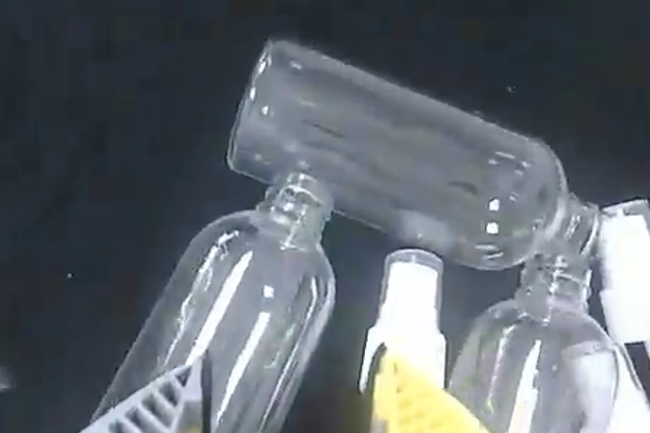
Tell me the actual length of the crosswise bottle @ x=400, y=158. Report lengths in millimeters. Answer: 94 mm
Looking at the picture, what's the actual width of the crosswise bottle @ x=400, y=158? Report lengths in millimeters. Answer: 39 mm
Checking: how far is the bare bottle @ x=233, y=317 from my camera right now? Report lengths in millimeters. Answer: 159 mm
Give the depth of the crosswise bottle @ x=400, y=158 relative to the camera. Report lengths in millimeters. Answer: 180 mm
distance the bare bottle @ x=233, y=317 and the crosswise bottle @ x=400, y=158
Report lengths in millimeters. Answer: 65 mm
